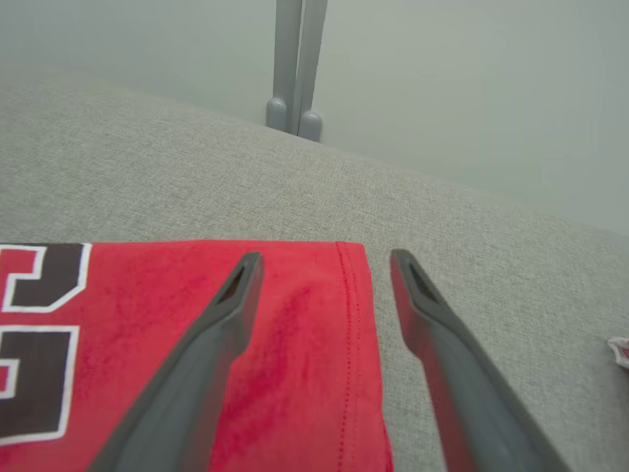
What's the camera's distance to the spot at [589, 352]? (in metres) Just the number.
0.192
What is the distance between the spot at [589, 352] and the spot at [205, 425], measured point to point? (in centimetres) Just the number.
23.1
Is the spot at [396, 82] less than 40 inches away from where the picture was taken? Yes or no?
Yes.
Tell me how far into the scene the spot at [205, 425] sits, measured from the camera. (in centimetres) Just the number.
6.4
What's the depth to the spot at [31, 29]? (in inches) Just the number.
24.0
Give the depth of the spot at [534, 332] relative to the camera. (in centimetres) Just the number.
19.4
